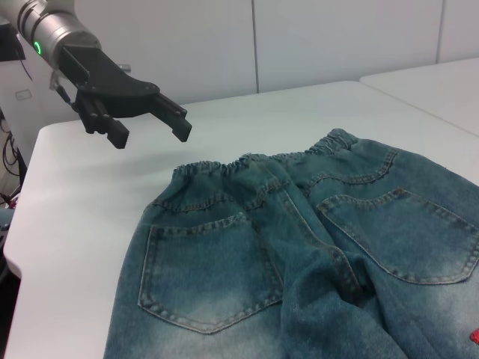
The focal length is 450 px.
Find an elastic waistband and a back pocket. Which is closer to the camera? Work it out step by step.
Elastic waistband: pixel (338, 140), depth ≈ 54.4 cm
Back pocket: pixel (210, 277), depth ≈ 37.0 cm
Compare the depths: 37.0 < 54.4
Answer: back pocket
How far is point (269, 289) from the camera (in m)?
0.350
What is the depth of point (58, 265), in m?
0.412
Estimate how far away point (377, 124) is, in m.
0.660
